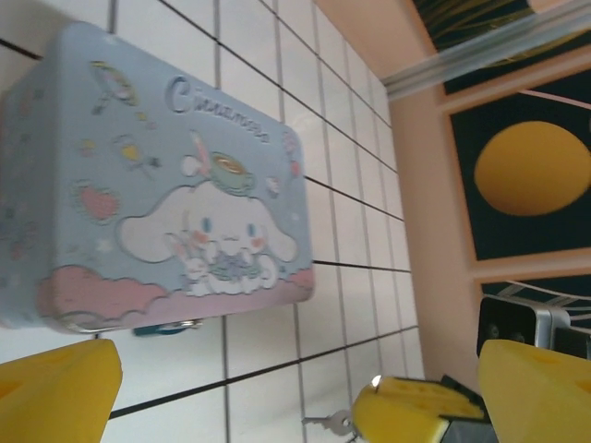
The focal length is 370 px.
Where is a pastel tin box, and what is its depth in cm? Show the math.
Position in the image: (152, 193)
Opposite edges: (156, 59), (156, 323)
Size in the image = 323 − 59 = 264 px
True size ≈ 12.6 cm
Distance = focal length × true size / size in the image = 370 × 12.6 / 264 = 17.7 cm
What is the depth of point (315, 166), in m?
0.458
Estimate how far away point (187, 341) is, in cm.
25.4
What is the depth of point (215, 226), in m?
0.194
